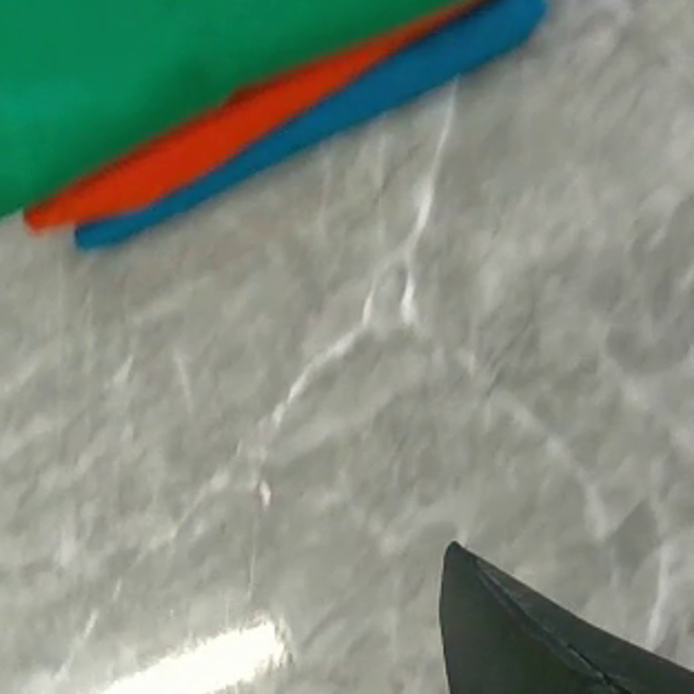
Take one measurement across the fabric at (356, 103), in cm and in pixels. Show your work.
Real span ~ 20.1 cm
Edge pixels: (96, 247), (543, 1)
Span in pixels = sqrt((543 - 96)**2 + (247 - 1)**2) = 510 px
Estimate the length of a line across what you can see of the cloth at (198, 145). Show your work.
Real span ~ 18.2 cm
Edge pixels: (47, 229), (463, 0)
Span in pixels = sqrt((463 - 47)**2 + (229 - 0)**2) = 475 px
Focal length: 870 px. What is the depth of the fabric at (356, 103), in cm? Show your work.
Depth = focal length * real span / span in pixels = 870 * 20.1 / 510 = 34.3 cm
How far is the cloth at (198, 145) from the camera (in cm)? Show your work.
Depth = focal length * real span / span in pixels = 870 * 18.2 / 475 = 33.3 cm
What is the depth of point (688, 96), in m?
0.317
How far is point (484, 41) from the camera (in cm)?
33.2
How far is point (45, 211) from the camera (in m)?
0.355
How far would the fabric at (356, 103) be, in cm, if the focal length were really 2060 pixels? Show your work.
Depth = focal length * real span / span in pixels = 2060 * 20.1 / 510 = 81.2 cm
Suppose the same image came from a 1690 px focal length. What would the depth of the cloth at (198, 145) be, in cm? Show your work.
Depth = focal length * real span / span in pixels = 1690 * 18.2 / 475 = 64.8 cm
